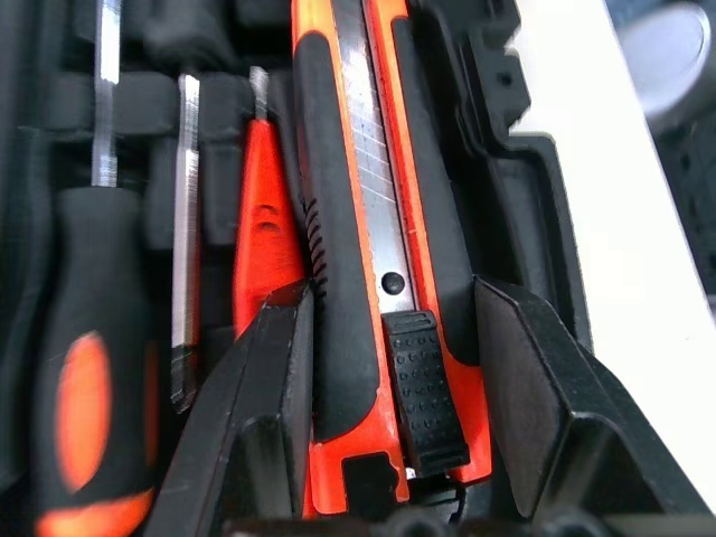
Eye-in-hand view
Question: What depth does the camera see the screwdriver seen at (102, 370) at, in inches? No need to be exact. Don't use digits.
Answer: Four inches

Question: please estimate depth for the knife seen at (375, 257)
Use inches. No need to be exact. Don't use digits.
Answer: Four inches

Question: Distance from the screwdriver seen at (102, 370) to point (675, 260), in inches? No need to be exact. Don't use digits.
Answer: Seven inches

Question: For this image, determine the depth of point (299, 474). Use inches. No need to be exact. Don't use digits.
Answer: Three inches

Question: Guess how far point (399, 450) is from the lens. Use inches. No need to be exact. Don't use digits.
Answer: Three inches

